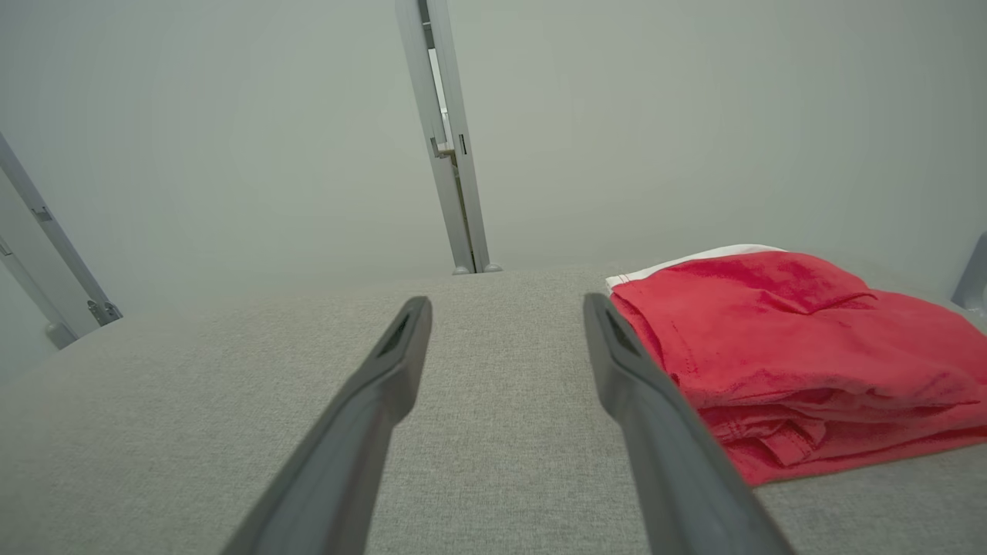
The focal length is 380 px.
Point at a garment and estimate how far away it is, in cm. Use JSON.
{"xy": [827, 368], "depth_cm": 18.3}
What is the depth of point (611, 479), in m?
0.22
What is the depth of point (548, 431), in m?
0.25
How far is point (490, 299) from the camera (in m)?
0.41
